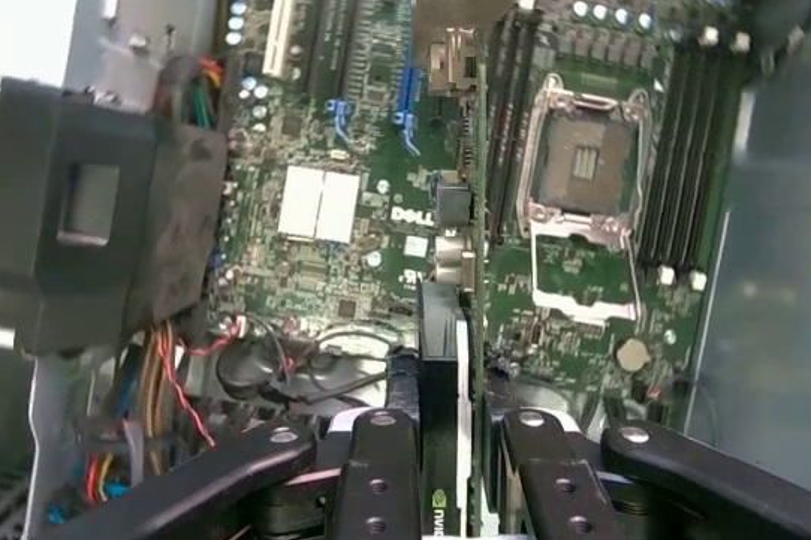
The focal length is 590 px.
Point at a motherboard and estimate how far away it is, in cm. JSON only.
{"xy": [347, 202], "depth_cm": 35.6}
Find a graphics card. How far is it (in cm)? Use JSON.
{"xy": [442, 412], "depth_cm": 13.2}
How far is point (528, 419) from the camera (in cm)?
10.7
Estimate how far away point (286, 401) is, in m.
0.332
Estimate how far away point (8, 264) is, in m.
0.215
